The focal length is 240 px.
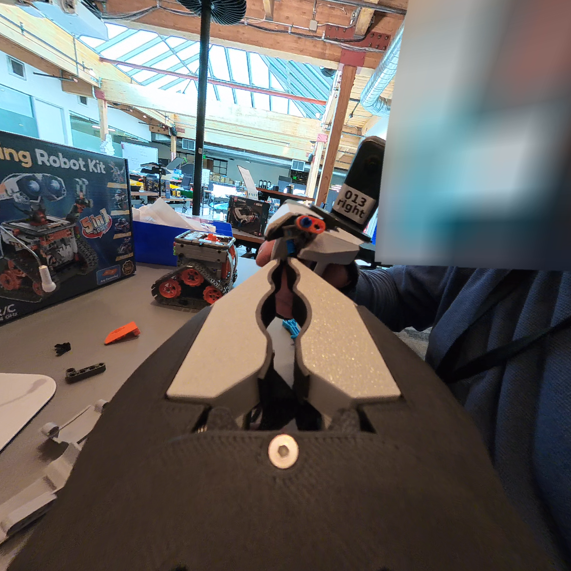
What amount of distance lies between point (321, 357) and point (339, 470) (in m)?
0.031

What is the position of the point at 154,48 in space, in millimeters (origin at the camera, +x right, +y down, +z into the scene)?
(-2658, -4808, 4850)

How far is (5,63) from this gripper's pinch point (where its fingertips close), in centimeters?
802.2

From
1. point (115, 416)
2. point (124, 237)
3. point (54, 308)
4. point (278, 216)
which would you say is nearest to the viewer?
point (115, 416)

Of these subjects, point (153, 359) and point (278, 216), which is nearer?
point (153, 359)

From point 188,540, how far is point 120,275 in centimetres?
54.6

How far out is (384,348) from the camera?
7.7 cm

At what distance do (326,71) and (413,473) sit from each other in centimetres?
519.5

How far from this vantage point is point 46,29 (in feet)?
13.940

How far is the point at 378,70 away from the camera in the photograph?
313.9 centimetres

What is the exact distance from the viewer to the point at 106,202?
41.7cm

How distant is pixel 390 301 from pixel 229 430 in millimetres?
382

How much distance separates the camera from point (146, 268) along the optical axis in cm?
56.6

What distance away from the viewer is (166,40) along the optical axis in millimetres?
4657

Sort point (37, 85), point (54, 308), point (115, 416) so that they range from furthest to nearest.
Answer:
point (37, 85) > point (54, 308) > point (115, 416)

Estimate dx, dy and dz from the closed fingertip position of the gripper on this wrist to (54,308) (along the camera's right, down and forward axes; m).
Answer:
(-0.344, 0.049, 0.205)

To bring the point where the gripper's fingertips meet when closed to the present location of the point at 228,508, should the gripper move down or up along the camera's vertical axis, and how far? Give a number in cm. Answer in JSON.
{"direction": "down", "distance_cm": 5.5}

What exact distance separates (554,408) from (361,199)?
0.757 feet

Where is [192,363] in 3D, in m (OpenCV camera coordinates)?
(-0.028, 0.023, 0.072)

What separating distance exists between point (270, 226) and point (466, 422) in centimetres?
11.7

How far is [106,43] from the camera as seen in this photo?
4797 mm

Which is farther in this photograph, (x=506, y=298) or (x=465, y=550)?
(x=506, y=298)

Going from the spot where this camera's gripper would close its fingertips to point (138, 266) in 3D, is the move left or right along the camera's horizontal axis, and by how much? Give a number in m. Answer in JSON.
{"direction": "left", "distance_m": 0.349}

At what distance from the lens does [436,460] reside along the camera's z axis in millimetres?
51

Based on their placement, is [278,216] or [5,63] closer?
[278,216]

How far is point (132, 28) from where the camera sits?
352.6cm

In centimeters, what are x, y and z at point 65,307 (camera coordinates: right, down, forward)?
(-33.5, 3.4, 36.4)
